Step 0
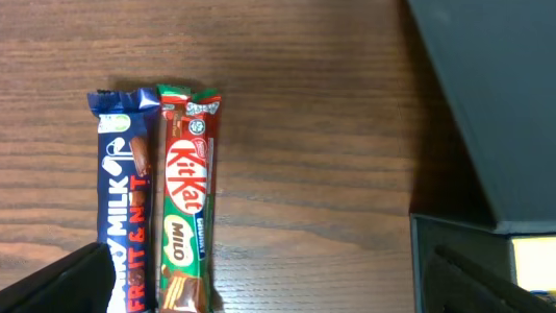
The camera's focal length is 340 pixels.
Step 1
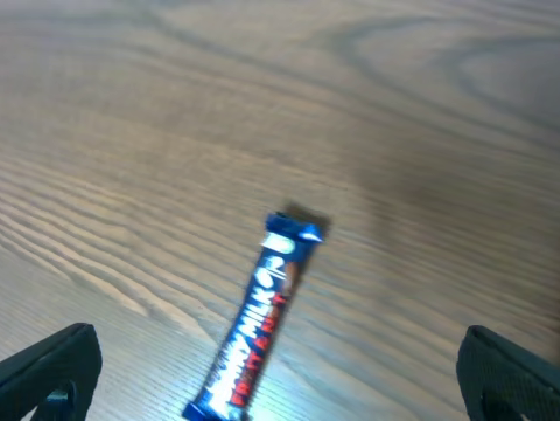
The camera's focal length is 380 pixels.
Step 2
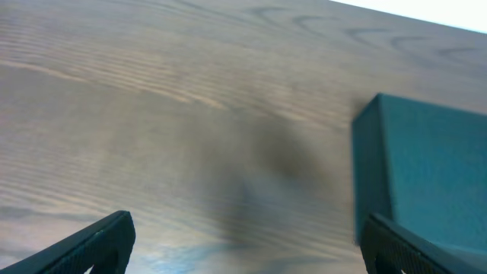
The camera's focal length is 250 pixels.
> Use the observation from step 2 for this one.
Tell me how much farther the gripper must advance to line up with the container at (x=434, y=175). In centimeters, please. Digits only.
15.1
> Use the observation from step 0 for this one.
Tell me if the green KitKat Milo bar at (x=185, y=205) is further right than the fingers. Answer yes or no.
No
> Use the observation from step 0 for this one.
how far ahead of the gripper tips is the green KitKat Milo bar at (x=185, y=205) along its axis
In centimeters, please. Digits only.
8.2
